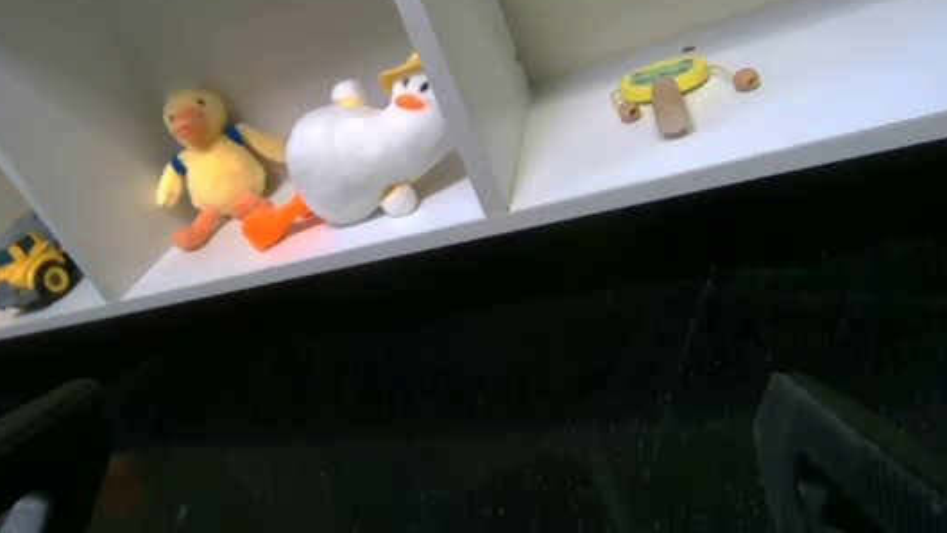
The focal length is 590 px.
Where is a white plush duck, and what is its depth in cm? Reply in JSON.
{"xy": [362, 149], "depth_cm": 34.4}
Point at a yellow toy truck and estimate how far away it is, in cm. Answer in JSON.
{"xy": [36, 272], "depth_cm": 50.0}
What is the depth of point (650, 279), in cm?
35.1
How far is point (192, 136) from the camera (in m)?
0.467
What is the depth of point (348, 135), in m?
0.348
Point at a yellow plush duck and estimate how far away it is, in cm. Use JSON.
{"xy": [215, 169], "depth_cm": 46.9}
